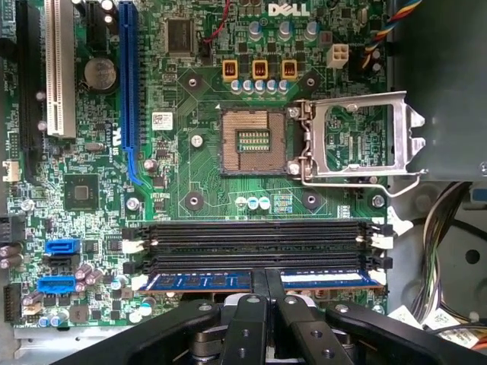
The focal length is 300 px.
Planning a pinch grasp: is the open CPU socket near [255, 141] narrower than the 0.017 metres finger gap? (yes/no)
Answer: No.
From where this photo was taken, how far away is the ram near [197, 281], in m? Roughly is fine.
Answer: 0.18 metres.
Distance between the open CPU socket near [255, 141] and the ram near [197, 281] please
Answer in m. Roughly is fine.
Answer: 0.09 metres.
